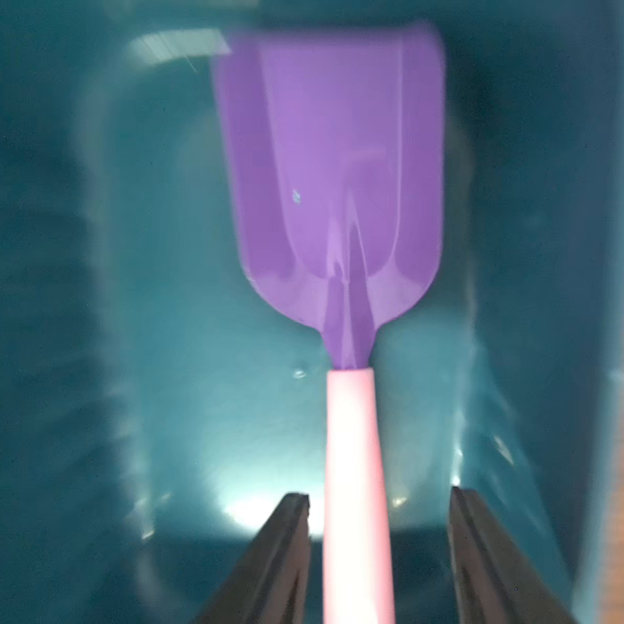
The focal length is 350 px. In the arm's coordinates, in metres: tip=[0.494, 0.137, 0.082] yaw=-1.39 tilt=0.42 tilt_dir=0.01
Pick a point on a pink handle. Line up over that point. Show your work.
Pink handle: pixel (354, 468)
Spot straight below the gripper: (361, 473)
Offset right in the picture ≈ -0.002 m
Offset up in the picture ≈ 0.001 m
Picture right, in the arm's axes = (cos(yaw), sin(yaw)) = (cos(-1.39), sin(-1.39)) = (0.180, -0.984)
Picture up, in the arm's axes = (-sin(yaw), cos(yaw)) = (0.984, 0.180)
Move = offset right · picture right + offset up · picture up = -0.002 · (0.180, -0.984) + 0.001 · (0.984, 0.180) = (0.001, 0.002) m
Target = tip + move = (0.494, 0.137) + (0.001, 0.002) = (0.495, 0.139) m
Length of the move = √(0.001² + 0.002²) = 0.002 m
Lined up already (within 0.02 m)? 0.002 < 0.02, so yes
